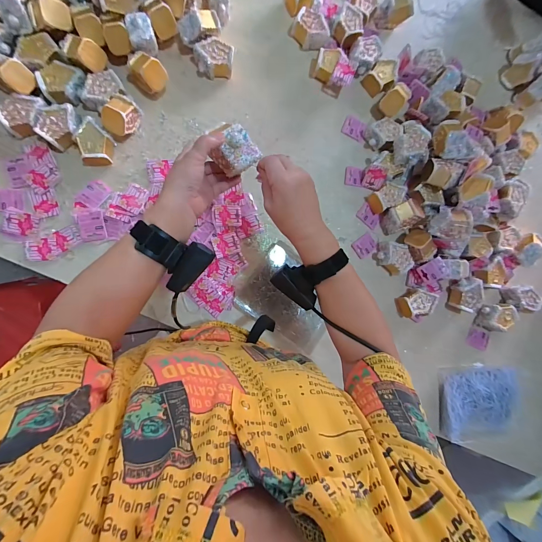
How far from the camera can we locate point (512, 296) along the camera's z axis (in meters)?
0.743

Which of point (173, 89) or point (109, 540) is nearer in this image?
point (109, 540)

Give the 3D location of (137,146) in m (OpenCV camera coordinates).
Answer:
(-0.290, -0.272, 0.622)

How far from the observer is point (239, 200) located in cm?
65.1

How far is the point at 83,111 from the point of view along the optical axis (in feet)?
2.025

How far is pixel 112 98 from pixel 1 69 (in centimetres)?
18.5

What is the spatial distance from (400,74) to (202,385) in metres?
0.829

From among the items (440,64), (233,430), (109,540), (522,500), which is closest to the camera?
(109,540)

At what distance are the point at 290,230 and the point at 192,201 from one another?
0.440 ft

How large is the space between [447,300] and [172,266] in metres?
0.695

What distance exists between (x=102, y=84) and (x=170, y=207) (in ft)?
1.396

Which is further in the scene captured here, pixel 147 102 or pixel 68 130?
pixel 147 102

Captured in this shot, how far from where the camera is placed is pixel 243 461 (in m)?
0.203

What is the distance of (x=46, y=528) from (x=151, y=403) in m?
0.089

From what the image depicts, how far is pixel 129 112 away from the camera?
565 millimetres

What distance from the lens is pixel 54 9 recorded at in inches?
20.80

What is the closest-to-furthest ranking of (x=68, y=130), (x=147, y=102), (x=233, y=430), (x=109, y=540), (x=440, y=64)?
(x=109, y=540) < (x=233, y=430) < (x=68, y=130) < (x=147, y=102) < (x=440, y=64)

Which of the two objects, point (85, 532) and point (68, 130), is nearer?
point (85, 532)

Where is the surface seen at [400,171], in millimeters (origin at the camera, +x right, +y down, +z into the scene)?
(309, -238, 680)

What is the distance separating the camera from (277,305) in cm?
64.5

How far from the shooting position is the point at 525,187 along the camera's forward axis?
2.352 ft

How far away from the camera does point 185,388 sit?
0.818 feet

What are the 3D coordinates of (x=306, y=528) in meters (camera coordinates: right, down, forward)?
(0.022, 0.156, 0.174)
